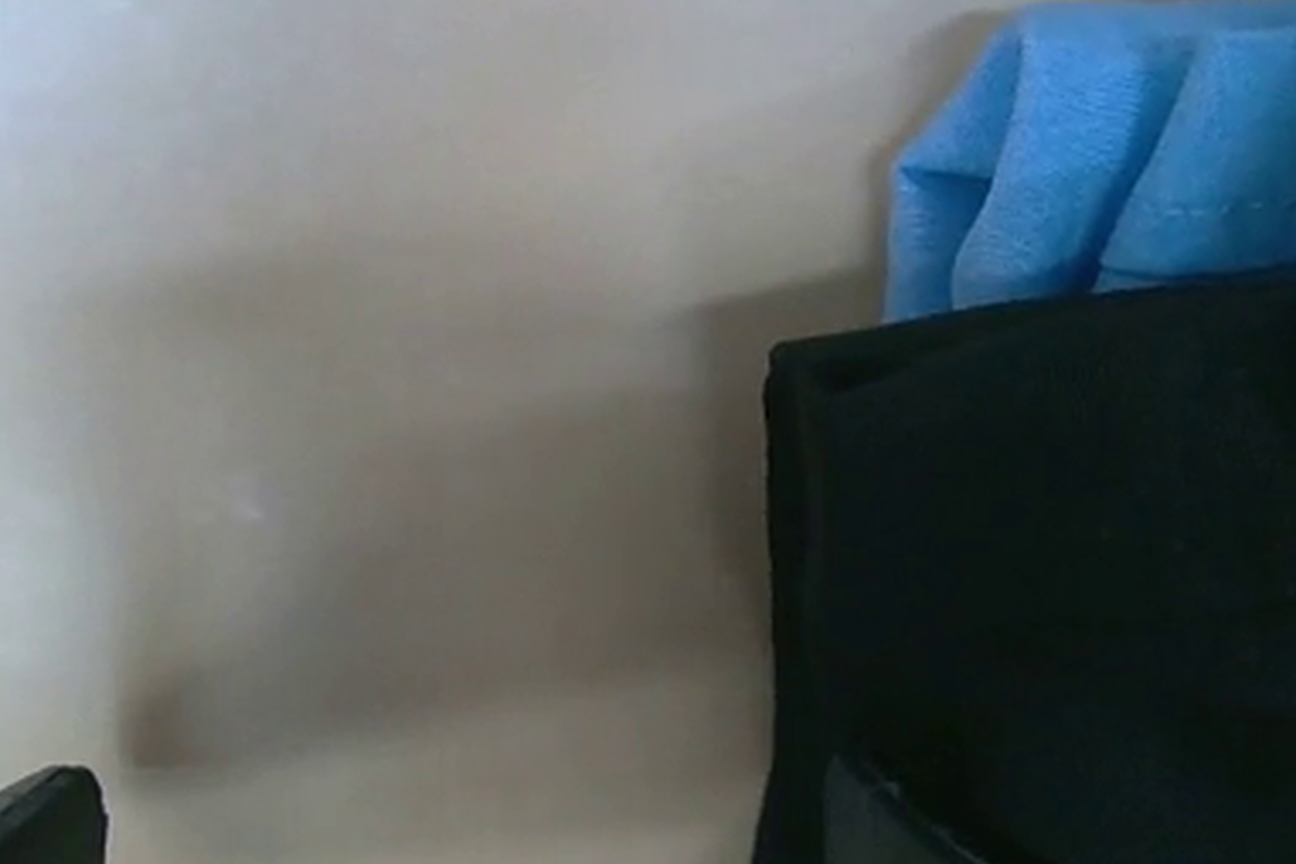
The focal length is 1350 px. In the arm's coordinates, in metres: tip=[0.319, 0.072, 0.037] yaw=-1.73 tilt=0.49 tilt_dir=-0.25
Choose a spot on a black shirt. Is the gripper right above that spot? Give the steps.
Black shirt: at (1114, 545)
Spot straight below the gripper: (457, 736)
Error right in the image ~ 0.062 m
Error up in the image ~ 0.032 m
Image right, in the arm's axes = (cos(yaw), sin(yaw)) = (cos(-1.73), sin(-1.73)) = (-0.159, -0.987)
Image up, in the arm's axes = (-sin(yaw), cos(yaw)) = (0.987, -0.159)
Move = error right * image right + error up * image up = 0.062 * (-0.159, -0.987) + 0.032 * (0.987, -0.159) = (0.022, -0.066) m
Goal = tip + move = (0.319, 0.072) + (0.022, -0.066) = (0.341, 0.006) m
Length of the move = sqrt(0.022**2 + (-0.066)**2) = 0.070 m
Lined up (within 0.02 m)? 0.070 >= 0.02, so no
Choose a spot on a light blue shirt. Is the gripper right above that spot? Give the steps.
Light blue shirt: at (1216, 134)
Spot straight below the gripper: (457, 736)
Error right in the image ~ 0.066 m
Error up in the image ~ 0.068 m
Image right, in the arm's axes = (cos(yaw), sin(yaw)) = (cos(-1.73), sin(-1.73)) = (-0.159, -0.987)
Image up, in the arm's axes = (-sin(yaw), cos(yaw)) = (0.987, -0.159)
Move = error right * image right + error up * image up = 0.066 * (-0.159, -0.987) + 0.068 * (0.987, -0.159) = (0.057, -0.076) m
Goal = tip + move = (0.319, 0.072) + (0.057, -0.076) = (0.376, -0.004) m
Length of the move = sqrt(0.057**2 + (-0.076)**2) = 0.095 m
Lined up (within 0.02 m)? 0.095 >= 0.02, so no
